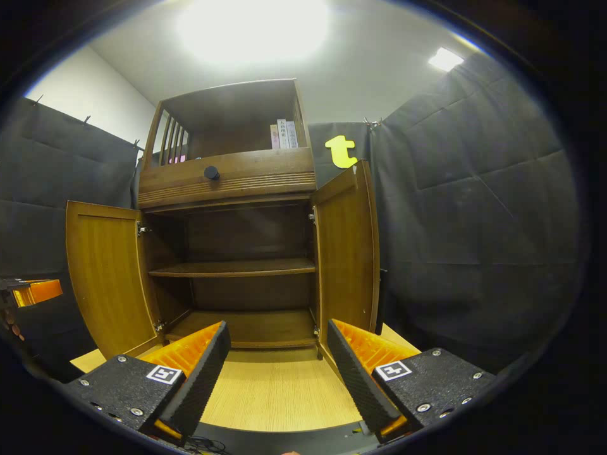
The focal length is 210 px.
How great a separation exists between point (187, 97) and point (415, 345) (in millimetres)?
1627

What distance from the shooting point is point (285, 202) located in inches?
25.92

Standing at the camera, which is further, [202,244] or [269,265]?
[202,244]

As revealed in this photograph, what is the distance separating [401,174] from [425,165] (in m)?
0.18

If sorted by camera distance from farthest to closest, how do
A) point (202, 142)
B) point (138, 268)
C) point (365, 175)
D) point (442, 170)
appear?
point (202, 142) > point (442, 170) > point (138, 268) > point (365, 175)

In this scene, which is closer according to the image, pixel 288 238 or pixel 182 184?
pixel 182 184

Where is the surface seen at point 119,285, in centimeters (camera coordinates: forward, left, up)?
(36.2, 50.0, -18.2)

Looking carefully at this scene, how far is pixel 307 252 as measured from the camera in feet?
2.65

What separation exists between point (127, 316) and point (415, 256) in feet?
3.71

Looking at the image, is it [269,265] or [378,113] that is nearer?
[269,265]

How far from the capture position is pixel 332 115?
136.6 cm

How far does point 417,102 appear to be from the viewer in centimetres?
75.9

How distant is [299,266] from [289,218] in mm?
348

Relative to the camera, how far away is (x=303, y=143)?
2.018 ft

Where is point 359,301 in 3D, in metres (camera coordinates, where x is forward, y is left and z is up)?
(0.299, -0.093, -0.133)

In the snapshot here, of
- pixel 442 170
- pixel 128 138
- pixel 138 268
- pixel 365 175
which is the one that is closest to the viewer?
pixel 365 175

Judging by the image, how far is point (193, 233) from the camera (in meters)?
0.84

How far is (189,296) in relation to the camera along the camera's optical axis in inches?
30.33

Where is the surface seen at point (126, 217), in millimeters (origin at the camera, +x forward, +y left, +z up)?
(405, 490, 38)

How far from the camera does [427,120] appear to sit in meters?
0.72

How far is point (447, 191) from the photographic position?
67.1 centimetres

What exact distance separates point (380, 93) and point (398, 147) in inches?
37.07

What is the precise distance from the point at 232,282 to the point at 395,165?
1.10 metres
